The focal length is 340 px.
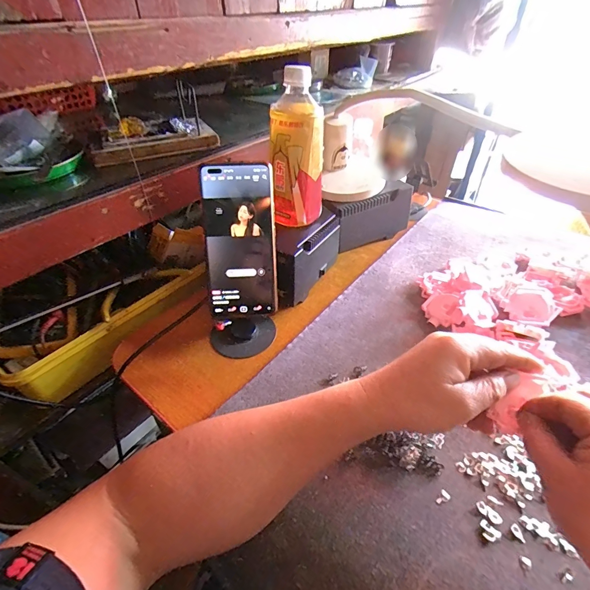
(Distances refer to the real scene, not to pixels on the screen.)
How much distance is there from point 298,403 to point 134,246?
0.38 metres

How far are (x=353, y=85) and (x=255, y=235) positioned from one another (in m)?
0.57

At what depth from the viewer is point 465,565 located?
25.7 cm

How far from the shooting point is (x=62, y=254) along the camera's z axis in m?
0.35

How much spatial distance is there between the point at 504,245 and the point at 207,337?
1.657 feet

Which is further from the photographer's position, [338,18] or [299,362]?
[338,18]

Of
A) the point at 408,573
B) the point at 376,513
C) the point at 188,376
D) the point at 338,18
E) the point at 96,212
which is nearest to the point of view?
the point at 408,573

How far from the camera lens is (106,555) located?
0.22 meters

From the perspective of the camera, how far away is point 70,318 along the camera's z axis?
45.9 cm

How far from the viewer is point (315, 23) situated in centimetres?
51.8

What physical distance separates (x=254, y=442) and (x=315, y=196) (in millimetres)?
327

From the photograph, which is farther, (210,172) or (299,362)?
(299,362)

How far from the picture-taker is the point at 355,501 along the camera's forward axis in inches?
11.38

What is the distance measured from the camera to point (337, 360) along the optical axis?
0.41 meters

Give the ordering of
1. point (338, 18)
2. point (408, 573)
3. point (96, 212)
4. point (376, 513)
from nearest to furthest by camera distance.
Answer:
point (408, 573)
point (376, 513)
point (96, 212)
point (338, 18)

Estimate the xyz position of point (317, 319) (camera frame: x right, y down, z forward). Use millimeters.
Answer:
(30, 32, 458)

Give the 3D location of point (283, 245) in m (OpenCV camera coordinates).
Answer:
(-0.016, -0.069, 0.482)

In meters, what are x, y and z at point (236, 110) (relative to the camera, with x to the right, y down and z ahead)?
(-0.125, -0.394, 0.735)

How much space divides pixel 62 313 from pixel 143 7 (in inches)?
14.15

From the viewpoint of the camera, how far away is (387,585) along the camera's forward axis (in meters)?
0.25

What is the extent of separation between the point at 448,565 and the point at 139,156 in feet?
1.62

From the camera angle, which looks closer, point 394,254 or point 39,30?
point 39,30

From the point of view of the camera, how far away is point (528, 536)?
27.1 centimetres
